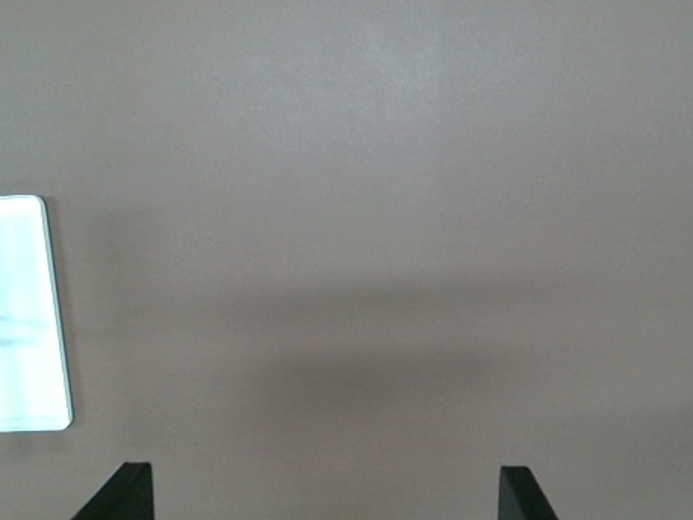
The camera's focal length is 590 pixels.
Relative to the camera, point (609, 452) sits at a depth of 23.3 inches.
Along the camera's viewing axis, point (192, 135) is 21.9 inches out.
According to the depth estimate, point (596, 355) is 22.6 inches from the camera.
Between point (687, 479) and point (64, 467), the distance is 25.8 inches.
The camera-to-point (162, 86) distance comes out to 21.6 inches.
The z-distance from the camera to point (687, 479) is 23.3 inches.
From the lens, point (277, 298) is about 22.9 inches away.
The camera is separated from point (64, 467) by 24.9 inches.
